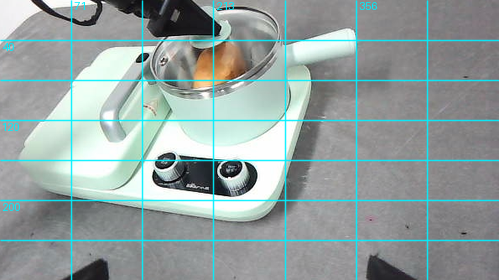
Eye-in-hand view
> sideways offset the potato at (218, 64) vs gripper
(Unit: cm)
left: 2.2 centimeters
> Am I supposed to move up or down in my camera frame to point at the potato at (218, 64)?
up
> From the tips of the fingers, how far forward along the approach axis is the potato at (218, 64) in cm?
about 34.8 centimeters
